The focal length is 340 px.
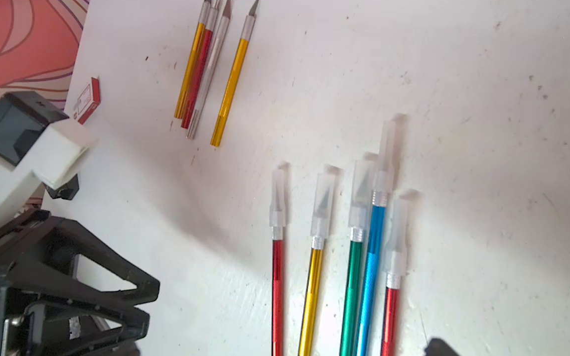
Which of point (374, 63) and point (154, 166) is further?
point (154, 166)

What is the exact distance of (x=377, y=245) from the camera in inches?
8.01

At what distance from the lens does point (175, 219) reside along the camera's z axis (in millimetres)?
338

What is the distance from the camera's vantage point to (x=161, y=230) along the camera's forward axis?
351 mm

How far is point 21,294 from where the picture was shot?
18.7cm

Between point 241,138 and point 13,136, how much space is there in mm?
157

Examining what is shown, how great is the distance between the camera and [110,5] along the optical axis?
1.622 feet

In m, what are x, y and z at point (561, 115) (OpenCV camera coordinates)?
(0.133, -0.028, 0.160)

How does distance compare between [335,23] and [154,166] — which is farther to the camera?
[154,166]

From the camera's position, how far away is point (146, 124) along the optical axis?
0.394 metres

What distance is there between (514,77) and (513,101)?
0.012 metres

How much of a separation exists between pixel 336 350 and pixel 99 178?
14.97 inches

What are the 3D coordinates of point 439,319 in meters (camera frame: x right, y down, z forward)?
(0.084, 0.072, 0.185)

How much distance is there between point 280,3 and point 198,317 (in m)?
0.265

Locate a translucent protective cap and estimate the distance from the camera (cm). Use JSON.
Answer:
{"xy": [321, 199], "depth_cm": 22.9}

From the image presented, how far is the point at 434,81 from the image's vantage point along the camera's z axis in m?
0.198

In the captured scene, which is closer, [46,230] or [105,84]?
[46,230]

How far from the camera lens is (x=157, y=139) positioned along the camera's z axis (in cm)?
37.5
